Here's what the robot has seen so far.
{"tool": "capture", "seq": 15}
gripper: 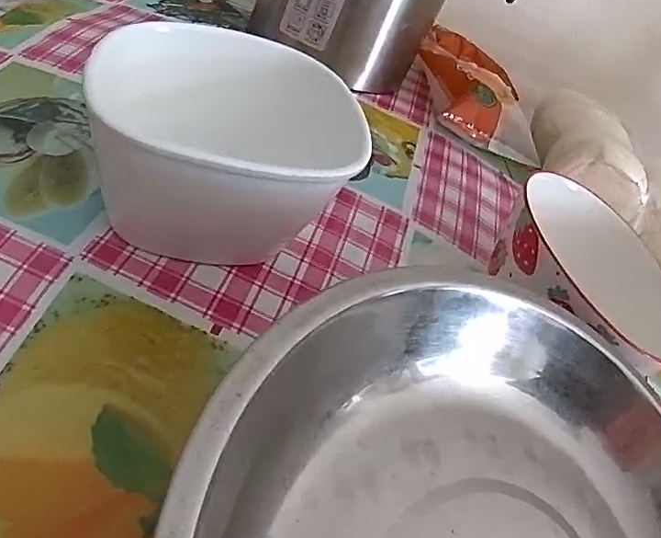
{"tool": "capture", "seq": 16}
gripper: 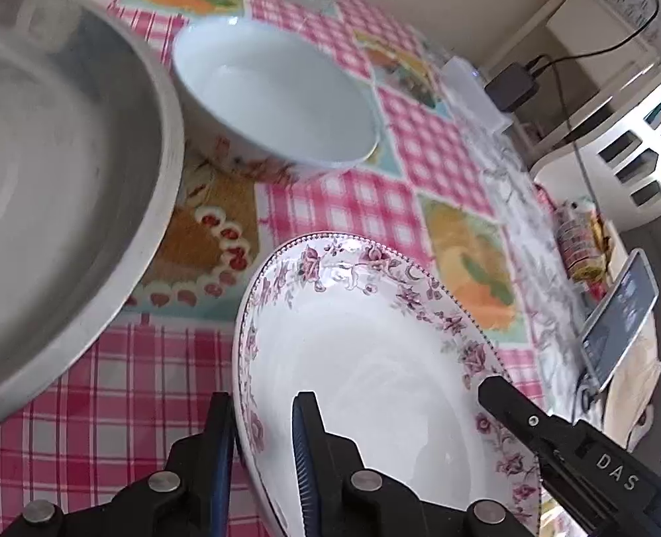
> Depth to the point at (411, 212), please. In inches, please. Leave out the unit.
11
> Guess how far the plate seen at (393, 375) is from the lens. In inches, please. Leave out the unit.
8
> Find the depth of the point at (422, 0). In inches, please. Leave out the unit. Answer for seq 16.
21
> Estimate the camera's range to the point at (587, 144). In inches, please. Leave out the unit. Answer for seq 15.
14
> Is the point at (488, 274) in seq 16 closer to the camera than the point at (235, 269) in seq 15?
no
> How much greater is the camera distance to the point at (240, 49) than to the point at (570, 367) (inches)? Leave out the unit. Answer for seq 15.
2
